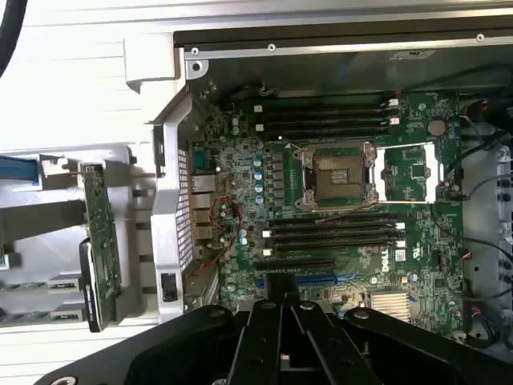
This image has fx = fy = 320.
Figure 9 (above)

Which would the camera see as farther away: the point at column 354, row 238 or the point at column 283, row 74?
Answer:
point at column 354, row 238
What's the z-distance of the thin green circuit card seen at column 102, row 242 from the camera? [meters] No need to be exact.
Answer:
0.32
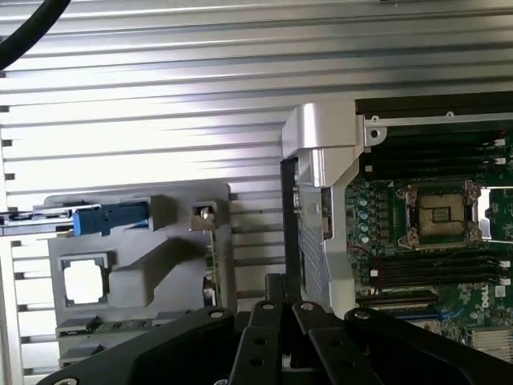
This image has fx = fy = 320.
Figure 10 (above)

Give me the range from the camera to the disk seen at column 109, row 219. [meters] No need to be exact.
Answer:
0.25
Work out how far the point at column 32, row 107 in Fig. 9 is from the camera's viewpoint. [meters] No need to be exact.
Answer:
0.37
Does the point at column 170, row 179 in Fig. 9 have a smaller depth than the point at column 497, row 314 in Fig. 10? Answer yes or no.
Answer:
Yes.
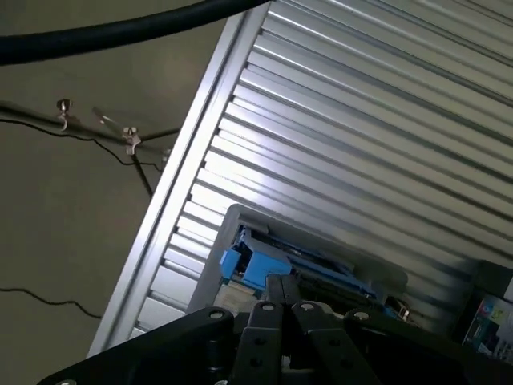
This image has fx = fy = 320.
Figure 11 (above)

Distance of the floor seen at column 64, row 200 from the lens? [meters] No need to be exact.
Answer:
1.24
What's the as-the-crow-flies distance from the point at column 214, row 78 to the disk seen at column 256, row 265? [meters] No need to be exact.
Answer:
0.24
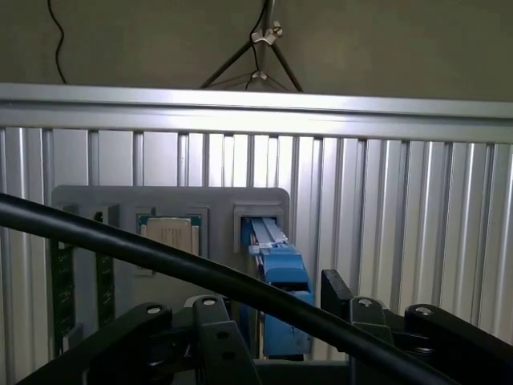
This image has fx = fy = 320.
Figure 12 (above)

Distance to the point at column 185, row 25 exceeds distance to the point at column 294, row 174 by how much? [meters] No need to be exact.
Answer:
0.82
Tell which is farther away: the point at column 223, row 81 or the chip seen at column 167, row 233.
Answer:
point at column 223, row 81
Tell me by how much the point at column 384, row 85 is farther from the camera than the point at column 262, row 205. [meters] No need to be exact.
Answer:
0.89
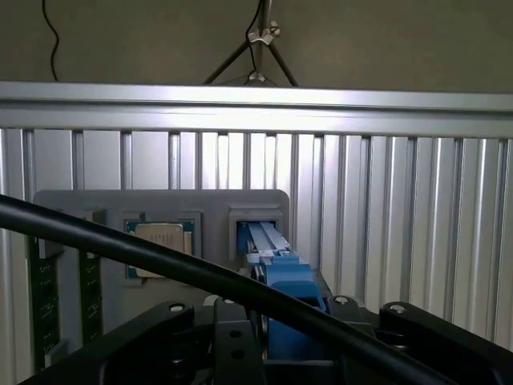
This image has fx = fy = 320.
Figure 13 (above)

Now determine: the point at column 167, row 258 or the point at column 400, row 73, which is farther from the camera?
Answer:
point at column 400, row 73
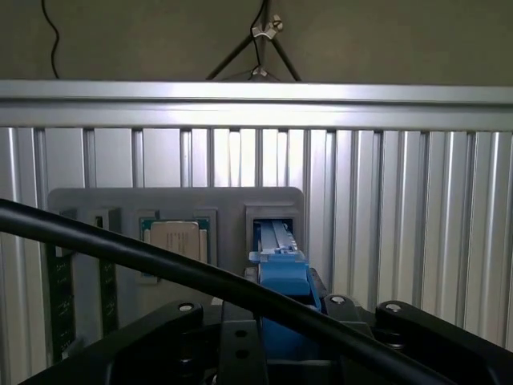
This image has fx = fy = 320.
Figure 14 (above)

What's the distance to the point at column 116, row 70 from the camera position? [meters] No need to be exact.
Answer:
1.08
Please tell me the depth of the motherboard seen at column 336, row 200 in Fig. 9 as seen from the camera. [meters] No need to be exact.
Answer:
0.36
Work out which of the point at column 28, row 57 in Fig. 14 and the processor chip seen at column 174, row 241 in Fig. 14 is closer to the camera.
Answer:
processor chip seen at column 174, row 241 in Fig. 14
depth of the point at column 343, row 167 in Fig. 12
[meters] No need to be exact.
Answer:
0.29
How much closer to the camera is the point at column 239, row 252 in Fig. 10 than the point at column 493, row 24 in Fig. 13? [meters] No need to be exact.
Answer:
0.78
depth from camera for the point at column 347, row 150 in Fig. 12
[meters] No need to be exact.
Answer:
0.28
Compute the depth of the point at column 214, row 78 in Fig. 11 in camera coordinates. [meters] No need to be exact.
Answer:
0.35
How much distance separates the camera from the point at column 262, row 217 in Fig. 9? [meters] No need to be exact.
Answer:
0.36
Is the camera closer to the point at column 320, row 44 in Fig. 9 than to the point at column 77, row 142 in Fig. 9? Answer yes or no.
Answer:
Yes.
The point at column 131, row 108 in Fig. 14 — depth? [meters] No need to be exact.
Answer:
0.26
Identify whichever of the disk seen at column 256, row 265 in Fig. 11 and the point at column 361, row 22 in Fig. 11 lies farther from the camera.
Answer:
point at column 361, row 22 in Fig. 11
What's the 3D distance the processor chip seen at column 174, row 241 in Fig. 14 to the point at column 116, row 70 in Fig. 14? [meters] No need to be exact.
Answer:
1.05
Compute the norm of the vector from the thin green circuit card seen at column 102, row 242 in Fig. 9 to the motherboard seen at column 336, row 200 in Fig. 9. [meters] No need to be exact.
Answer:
0.26
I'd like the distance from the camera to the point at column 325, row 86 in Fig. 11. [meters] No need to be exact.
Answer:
0.35
